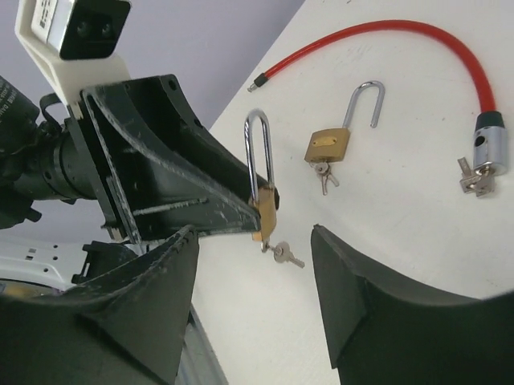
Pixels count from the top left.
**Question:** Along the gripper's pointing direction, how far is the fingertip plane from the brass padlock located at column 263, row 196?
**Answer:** roughly 4.3 cm

